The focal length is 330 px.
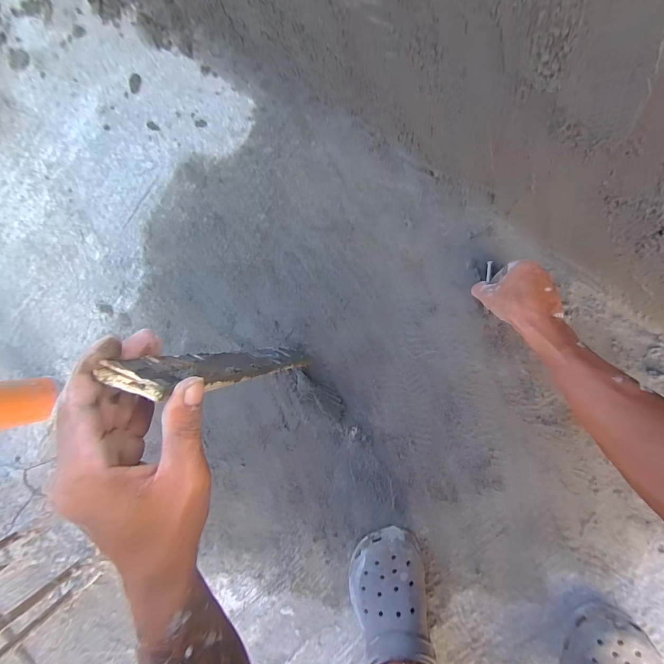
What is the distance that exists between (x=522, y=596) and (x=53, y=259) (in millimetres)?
1018

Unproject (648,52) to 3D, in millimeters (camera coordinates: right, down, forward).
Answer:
(197, -173, 207)

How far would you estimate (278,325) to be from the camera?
0.58 metres

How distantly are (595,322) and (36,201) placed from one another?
101.0cm

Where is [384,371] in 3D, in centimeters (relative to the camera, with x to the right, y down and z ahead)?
(8.6, 6.5, 55.4)

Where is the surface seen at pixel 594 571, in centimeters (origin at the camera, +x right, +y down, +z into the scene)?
(39.4, 35.9, 50.1)

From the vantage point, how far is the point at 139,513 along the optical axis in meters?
0.18

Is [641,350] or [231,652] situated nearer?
[231,652]

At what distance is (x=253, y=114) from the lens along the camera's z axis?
0.58 metres

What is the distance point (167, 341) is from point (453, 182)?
56.1 centimetres

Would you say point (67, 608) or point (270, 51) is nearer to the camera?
point (270, 51)

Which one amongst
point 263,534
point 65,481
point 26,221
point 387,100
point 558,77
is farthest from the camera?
point 26,221

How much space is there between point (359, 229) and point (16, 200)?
690 mm

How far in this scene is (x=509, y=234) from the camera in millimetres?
503

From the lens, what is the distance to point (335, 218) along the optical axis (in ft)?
1.83

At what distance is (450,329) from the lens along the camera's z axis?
0.53 metres

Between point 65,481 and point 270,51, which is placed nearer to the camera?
point 65,481

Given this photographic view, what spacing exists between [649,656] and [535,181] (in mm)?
652

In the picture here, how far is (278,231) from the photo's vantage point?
1.895 ft

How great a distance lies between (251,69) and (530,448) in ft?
2.54

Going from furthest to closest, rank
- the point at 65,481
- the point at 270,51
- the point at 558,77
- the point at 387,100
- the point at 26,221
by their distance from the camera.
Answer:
the point at 26,221, the point at 270,51, the point at 387,100, the point at 558,77, the point at 65,481

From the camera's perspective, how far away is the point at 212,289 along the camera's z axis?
0.60 metres

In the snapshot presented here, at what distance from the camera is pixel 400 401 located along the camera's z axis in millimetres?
551
